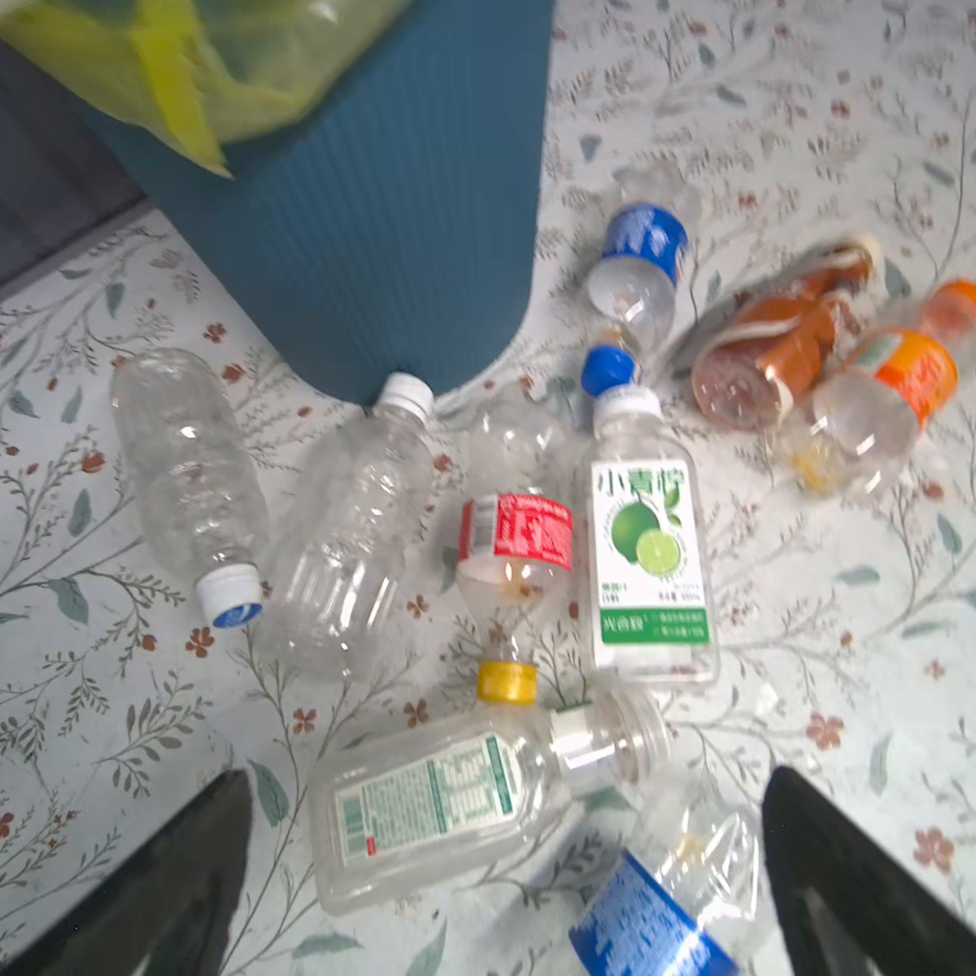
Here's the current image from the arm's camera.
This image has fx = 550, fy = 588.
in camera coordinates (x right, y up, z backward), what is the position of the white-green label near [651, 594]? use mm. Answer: (75, -49, -274)
